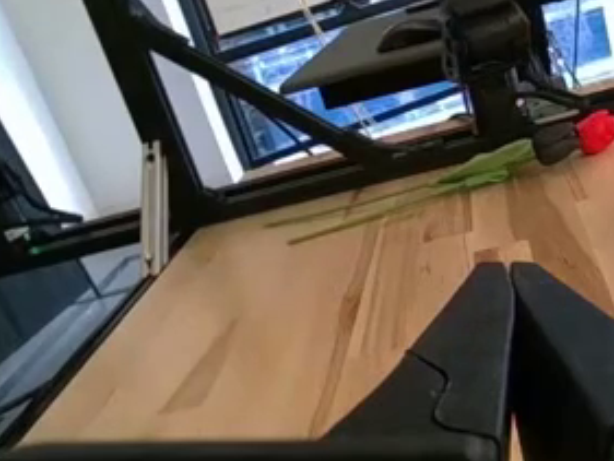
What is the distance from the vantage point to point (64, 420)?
1.746 feet

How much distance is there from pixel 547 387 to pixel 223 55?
140.98 inches

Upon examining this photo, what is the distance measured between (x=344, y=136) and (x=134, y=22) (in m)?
0.245

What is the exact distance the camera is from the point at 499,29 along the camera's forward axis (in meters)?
0.669

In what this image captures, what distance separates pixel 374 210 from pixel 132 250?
1.043 ft

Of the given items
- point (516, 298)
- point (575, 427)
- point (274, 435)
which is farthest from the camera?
point (274, 435)

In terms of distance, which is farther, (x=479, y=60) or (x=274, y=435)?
(x=479, y=60)

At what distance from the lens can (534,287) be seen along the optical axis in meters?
0.092

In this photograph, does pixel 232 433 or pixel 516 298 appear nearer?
pixel 516 298

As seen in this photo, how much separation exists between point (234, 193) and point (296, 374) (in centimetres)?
40.9

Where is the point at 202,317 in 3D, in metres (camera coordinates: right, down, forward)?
(-0.081, 0.070, 0.614)

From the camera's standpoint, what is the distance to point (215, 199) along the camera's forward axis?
2.735 ft

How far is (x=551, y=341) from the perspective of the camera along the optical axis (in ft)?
0.249

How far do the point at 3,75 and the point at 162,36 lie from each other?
9.954ft

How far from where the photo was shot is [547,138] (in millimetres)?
659

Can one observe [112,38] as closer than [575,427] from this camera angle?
No

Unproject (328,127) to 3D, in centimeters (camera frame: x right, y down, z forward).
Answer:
(2.6, -11.4, 79.2)

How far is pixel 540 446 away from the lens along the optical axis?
8.3 cm

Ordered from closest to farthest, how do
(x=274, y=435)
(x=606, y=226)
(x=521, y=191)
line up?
(x=274, y=435) < (x=606, y=226) < (x=521, y=191)

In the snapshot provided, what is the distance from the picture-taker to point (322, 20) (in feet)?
11.275

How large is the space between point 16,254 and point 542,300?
3.006 ft

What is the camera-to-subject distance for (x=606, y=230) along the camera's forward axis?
0.506 metres

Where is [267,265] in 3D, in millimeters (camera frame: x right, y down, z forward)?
(-32, 31, 667)
